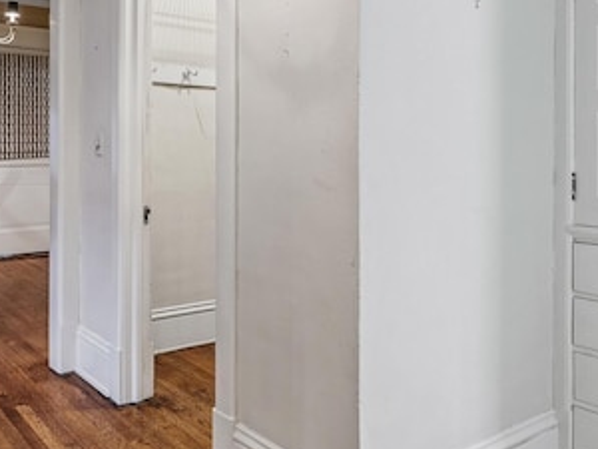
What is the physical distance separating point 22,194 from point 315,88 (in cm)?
563

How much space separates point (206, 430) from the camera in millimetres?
2842

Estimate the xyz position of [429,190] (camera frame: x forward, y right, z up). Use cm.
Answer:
(200, 39, 11)

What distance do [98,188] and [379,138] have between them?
176 cm

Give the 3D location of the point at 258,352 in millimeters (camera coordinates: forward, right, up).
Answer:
(2197, -144, -418)

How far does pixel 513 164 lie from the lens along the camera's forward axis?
7.54ft

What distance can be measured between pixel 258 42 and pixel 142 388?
5.90 ft

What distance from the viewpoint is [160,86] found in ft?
12.0

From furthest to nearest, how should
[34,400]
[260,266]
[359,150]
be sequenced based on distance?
[34,400] → [260,266] → [359,150]

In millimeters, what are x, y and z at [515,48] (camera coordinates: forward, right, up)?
(2257, 738, 611)

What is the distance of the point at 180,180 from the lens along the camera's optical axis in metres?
3.80

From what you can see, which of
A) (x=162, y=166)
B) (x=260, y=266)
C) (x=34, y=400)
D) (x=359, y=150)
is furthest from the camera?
(x=162, y=166)

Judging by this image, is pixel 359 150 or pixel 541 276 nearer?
pixel 359 150

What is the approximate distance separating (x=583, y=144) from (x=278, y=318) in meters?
1.26

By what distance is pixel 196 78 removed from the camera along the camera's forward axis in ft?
12.4

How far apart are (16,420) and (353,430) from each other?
170cm

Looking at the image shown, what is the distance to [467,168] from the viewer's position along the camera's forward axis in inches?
83.7

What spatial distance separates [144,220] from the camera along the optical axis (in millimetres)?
2972

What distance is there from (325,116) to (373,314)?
0.57 m

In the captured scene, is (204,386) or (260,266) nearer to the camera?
(260,266)

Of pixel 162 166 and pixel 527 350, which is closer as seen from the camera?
pixel 527 350

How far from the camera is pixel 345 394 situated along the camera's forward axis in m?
1.89

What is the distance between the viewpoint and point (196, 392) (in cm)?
324
